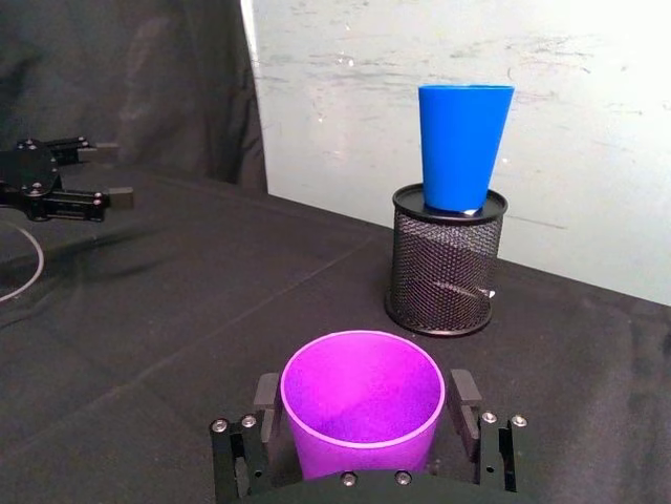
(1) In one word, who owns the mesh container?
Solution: Unknown
(2) Check which of the spot at pixel (x=81, y=269) and the spot at pixel (x=653, y=167) is farther from the camera.
Solution: the spot at pixel (x=653, y=167)
(3) what's the real distance the spot at pixel (x=639, y=54) to the cup near (x=362, y=404)
Report lengths in inches.
Solution: approximately 22.7 inches
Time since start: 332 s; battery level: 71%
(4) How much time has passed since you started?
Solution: 332 seconds
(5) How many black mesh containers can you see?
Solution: There is one black mesh container.
(6) What's the range from the camera to the cup near (x=362, y=404), in inches?
Solution: approximately 8.0 inches
(7) Relative to the camera, is the spot at pixel (x=182, y=37) farther off than the spot at pixel (x=560, y=87)? Reply YES or NO.
Solution: YES
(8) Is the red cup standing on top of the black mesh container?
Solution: No, that cup is blue.
